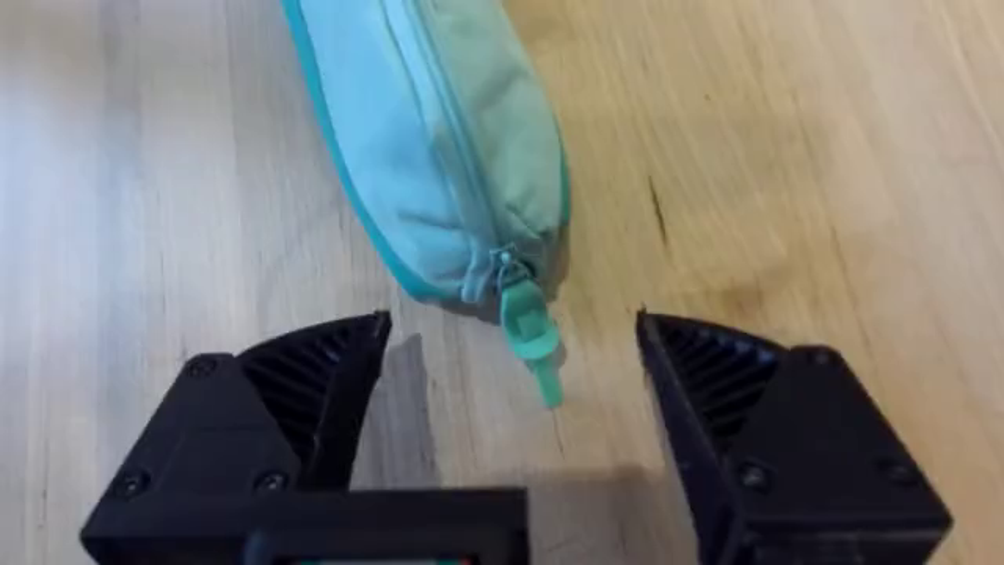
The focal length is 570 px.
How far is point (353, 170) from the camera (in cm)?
22.0
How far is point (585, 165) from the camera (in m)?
0.251
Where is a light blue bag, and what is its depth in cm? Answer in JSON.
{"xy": [433, 110], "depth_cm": 16.7}
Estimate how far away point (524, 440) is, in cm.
22.5
